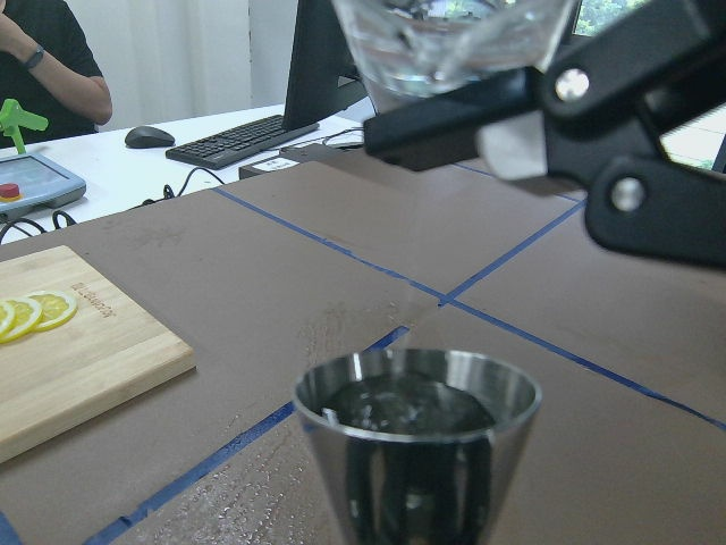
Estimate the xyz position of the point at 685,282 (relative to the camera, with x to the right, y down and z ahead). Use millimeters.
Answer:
(375, 8, 613)

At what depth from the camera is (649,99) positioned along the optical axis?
0.105 m

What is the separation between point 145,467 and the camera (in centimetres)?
33.5

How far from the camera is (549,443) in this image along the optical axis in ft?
1.237

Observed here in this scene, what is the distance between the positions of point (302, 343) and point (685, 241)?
0.392 metres

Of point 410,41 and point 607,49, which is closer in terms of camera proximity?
point 607,49

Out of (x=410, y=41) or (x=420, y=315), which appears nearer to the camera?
(x=410, y=41)

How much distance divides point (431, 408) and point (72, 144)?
50.98 inches

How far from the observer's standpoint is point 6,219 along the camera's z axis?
83.4cm

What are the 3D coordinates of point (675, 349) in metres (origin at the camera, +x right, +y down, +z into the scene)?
(0.292, 0.069, 0.493)

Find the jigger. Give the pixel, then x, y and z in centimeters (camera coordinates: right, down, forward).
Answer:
[414,444], at (0.8, 2.8, 8.8)

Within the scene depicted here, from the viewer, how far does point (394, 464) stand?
0.295 feet

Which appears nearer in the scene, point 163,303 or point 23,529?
point 23,529

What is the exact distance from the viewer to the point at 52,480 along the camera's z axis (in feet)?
1.053

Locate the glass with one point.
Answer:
[454, 39]

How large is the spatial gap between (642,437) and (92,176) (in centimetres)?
103.0

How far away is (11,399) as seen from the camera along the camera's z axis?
35.4cm

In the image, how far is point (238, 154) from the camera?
46.33 inches

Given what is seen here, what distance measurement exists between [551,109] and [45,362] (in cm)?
40.5
